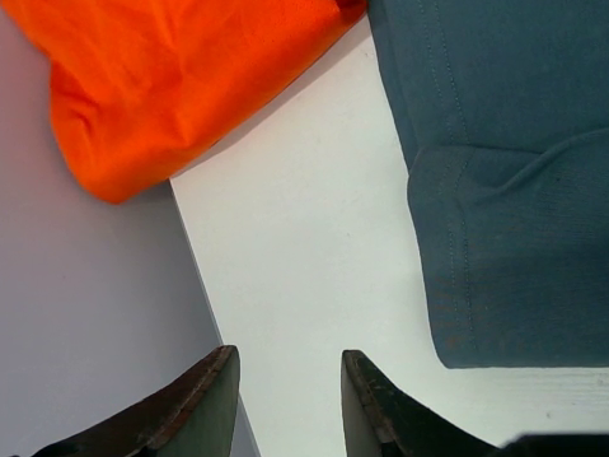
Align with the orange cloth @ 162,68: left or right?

left

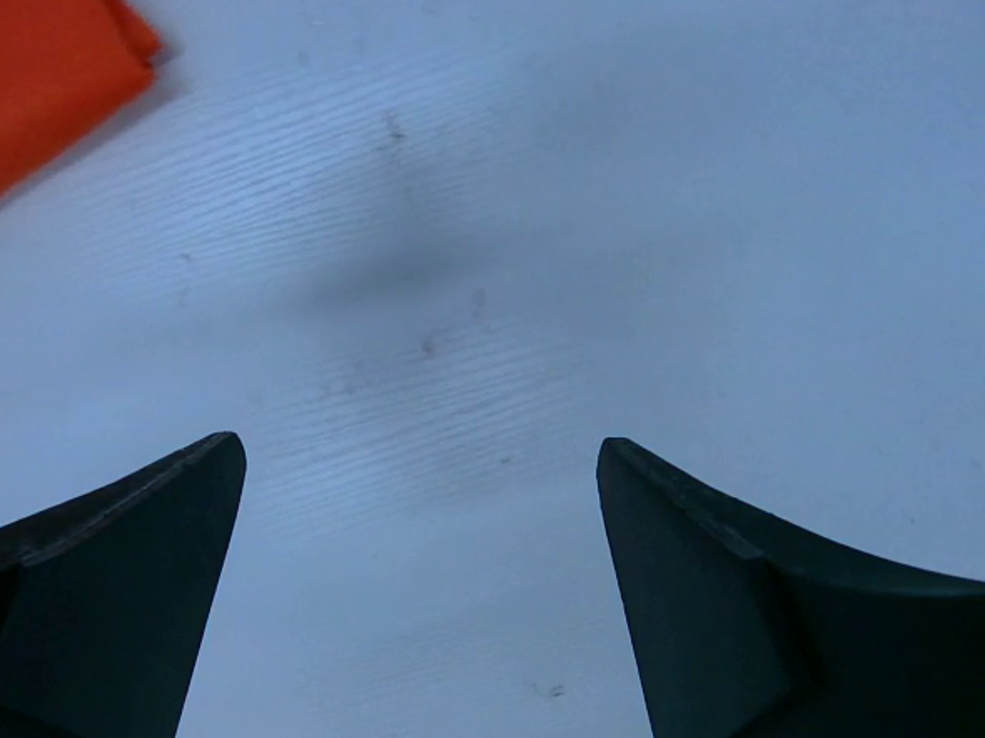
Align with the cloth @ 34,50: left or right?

left

